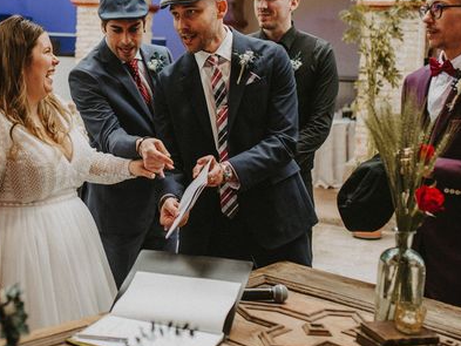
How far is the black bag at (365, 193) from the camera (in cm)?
269.3
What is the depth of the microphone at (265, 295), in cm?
234.4
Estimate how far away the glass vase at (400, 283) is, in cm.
207.6
